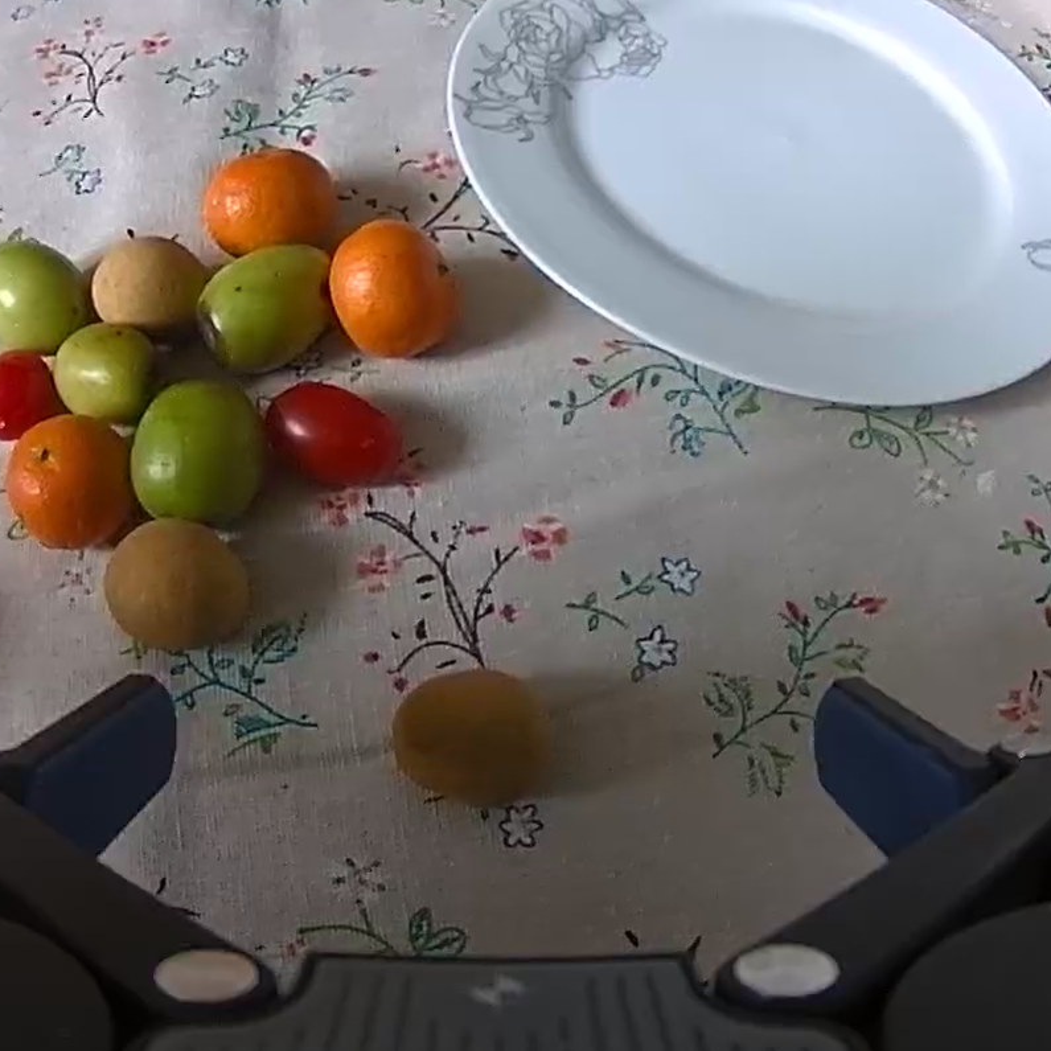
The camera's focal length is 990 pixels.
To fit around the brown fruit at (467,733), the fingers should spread 29 mm.
